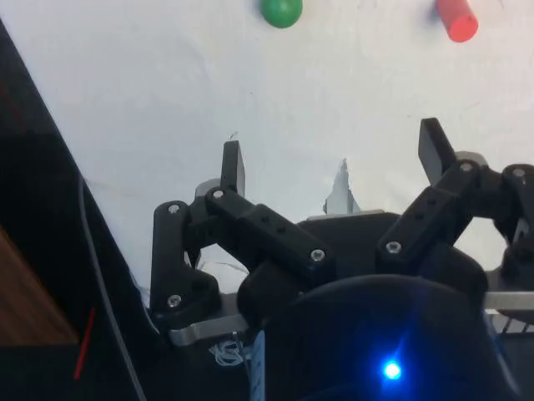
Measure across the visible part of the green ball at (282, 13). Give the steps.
True size ≈ 3.8 cm
Opposite edges: (262, 13), (300, 13)
Apparent size = 300 - 262 = 38 px
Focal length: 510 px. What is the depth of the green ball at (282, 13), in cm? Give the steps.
Depth = focal length * true size / apparent size = 510 * 3.8 / 38 = 51.0 cm
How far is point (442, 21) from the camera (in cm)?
51.8
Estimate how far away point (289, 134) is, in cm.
66.4
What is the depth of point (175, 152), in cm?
69.0
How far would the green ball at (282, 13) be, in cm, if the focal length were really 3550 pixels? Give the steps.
Depth = focal length * true size / apparent size = 3550 * 3.8 / 38 = 355.0 cm
